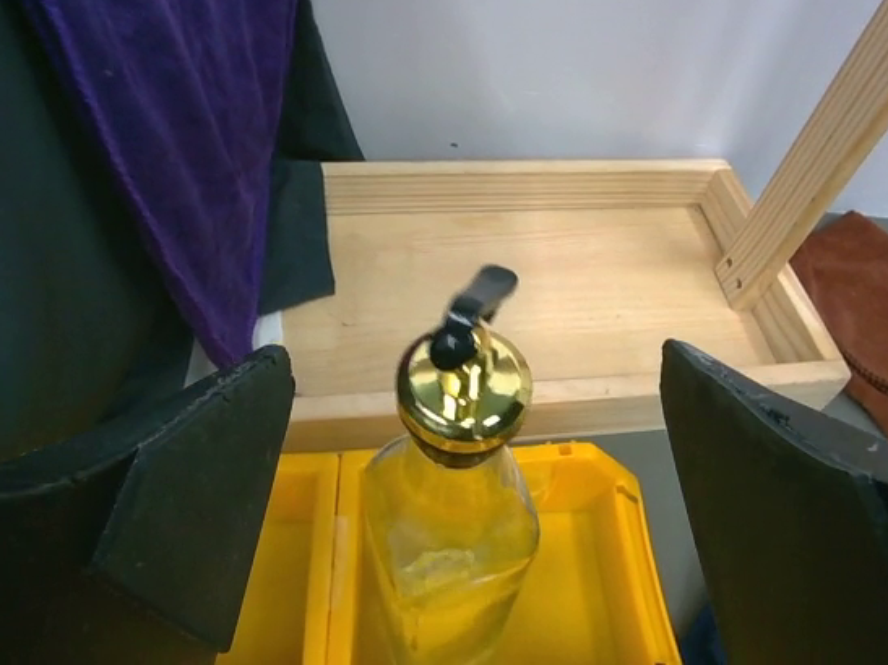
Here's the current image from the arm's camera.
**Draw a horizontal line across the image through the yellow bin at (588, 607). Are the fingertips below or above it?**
The fingertips appear above the yellow bin at (588, 607) in the image.

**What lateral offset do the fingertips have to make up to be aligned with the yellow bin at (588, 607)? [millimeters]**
For the yellow bin at (588, 607): 69 millimeters to the right.

